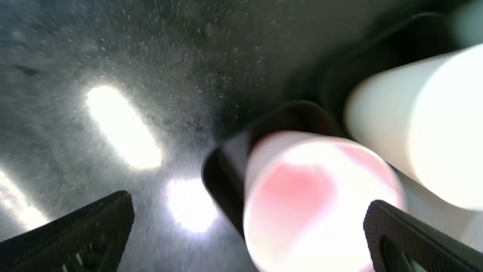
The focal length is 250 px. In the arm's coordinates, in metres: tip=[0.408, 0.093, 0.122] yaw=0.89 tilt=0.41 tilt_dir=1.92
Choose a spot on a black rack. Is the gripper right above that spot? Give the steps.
Black rack: pixel (223, 170)
Going straight down, the gripper lands at: (217, 168)
Offset right in the image: about 0.003 m
Offset up in the image: about -0.001 m
Image right, in the arm's axes = (cos(yaw), sin(yaw)) = (cos(0.89), sin(0.89)) = (0.629, 0.777)
Image up, in the arm's axes = (-sin(yaw), cos(yaw)) = (-0.777, 0.629)
Move = offset right * image right + offset up * image up = 0.003 * (0.629, 0.777) + (-0.001) * (-0.777, 0.629) = (0.003, 0.002) m
New position = tip + move = (0.408, 0.093) + (0.003, 0.002) = (0.411, 0.095) m
Length of the move = sqrt(0.003^2 + 0.002^2) = 0.004 m
Lined up (within 0.02 m)? 0.004 < 0.02, so yes
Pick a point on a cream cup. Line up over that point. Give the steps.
Cream cup: pixel (423, 113)
Going straight down, the gripper lands at: (217, 168)
Offset right in the image: about 0.090 m
Offset up in the image: about 0.045 m
Image right, in the arm's axes = (cos(yaw), sin(yaw)) = (cos(0.89), sin(0.89)) = (0.629, 0.777)
Image up, in the arm's axes = (-sin(yaw), cos(yaw)) = (-0.777, 0.629)
Move = offset right * image right + offset up * image up = 0.090 * (0.629, 0.777) + 0.045 * (-0.777, 0.629) = (0.022, 0.098) m
New position = tip + move = (0.408, 0.093) + (0.022, 0.098) = (0.430, 0.191) m
Length of the move = sqrt(0.022^2 + 0.098^2) = 0.100 m
Lined up to begin with (within 0.02 m)? 0.100 >= 0.02, so no
